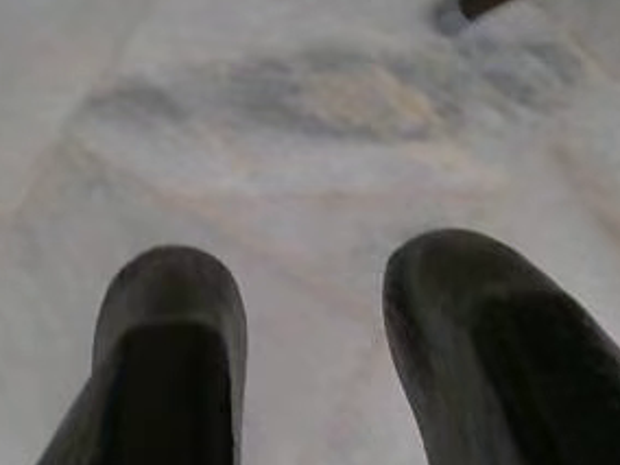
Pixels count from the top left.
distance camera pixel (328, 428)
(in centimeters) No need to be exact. 66 cm
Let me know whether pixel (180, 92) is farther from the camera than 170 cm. No
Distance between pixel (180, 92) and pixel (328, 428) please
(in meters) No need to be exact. 0.30 m
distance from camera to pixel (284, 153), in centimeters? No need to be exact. 71 cm
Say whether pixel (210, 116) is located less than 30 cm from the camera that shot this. No
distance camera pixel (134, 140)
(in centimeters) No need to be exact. 73 cm
